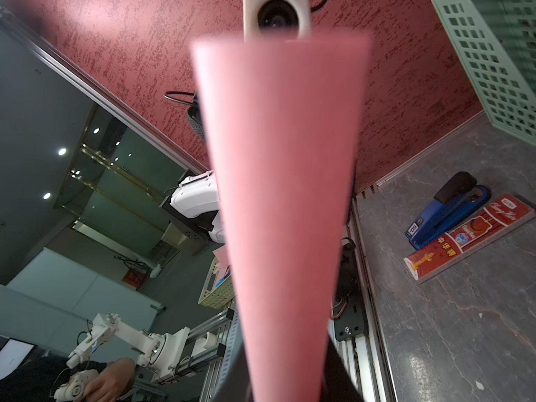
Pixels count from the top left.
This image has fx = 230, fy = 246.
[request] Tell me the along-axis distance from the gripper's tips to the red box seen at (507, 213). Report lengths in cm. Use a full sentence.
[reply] The gripper's remaining advance to be level with the red box seen at (507, 213) is 24.9 centimetres.
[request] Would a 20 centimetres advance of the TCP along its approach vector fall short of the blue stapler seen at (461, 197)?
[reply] Yep.
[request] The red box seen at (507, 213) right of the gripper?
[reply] Yep.
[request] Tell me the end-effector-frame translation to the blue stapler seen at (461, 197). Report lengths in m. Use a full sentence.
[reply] The hand-frame displacement from the fingertips to the blue stapler seen at (461, 197) is 0.309 metres right, 0.103 metres down and 0.299 metres forward.
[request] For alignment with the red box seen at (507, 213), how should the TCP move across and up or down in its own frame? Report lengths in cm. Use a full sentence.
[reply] The in-plane displacement from the gripper axis to the red box seen at (507, 213) amounts to 34.7 centimetres right and 10.3 centimetres down.
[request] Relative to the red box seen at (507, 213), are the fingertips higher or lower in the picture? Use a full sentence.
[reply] In the picture, the fingertips appear lower than the red box seen at (507, 213).
